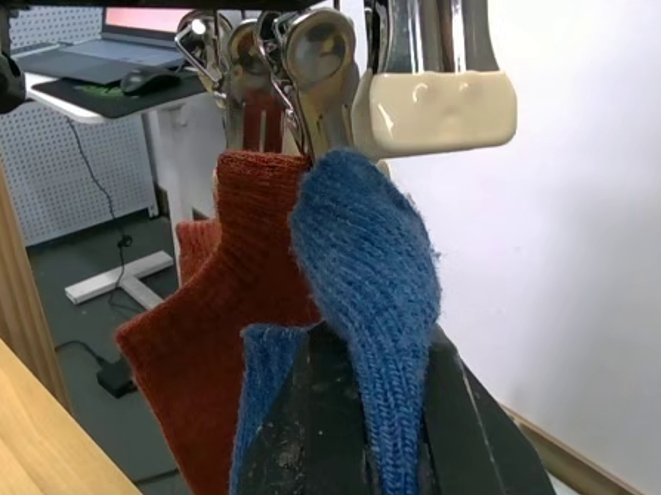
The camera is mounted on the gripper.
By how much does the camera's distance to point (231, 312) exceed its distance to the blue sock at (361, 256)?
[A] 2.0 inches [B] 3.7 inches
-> A
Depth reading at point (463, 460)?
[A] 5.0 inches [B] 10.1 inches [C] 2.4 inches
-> C
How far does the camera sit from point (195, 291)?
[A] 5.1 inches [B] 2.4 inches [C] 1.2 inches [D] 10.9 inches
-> A
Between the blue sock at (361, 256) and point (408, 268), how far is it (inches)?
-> 0.3 inches
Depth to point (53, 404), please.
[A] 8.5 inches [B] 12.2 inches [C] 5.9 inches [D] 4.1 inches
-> B
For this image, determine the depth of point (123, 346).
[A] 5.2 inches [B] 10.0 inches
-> A
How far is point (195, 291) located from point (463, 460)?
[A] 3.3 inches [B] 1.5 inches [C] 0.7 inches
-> A
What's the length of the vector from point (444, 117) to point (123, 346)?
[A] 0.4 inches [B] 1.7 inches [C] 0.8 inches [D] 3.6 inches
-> D
